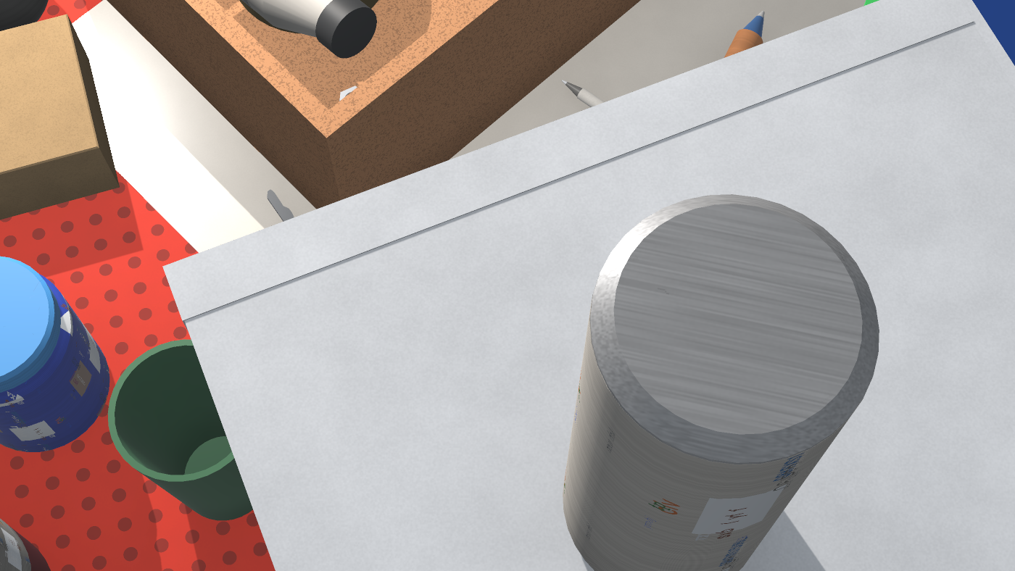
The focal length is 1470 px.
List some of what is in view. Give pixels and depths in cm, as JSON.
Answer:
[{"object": "cup", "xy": [177, 431], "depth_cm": 73.6}]

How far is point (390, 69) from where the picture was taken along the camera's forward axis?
0.720m

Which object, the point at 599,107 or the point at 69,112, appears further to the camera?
the point at 69,112

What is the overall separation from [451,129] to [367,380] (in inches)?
16.56

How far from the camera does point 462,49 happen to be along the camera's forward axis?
746mm

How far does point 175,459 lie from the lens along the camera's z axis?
744 mm

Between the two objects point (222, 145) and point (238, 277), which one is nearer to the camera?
point (238, 277)

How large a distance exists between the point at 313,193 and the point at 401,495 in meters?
0.434

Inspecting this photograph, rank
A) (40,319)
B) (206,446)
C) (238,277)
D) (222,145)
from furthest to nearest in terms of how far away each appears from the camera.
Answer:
(222,145) > (206,446) > (40,319) > (238,277)

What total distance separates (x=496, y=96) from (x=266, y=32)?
14.9cm

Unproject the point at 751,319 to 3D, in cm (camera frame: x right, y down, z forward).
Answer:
(4.4, 0.6, 26.5)

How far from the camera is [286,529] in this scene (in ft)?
1.266

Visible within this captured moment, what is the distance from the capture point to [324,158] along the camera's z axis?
2.407 ft

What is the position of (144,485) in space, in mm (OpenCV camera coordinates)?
(-188, 104, 761)

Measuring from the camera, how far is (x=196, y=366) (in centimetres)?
69.2

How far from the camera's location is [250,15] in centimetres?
86.9

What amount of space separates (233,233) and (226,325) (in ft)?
1.370

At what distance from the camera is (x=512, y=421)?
0.398 m
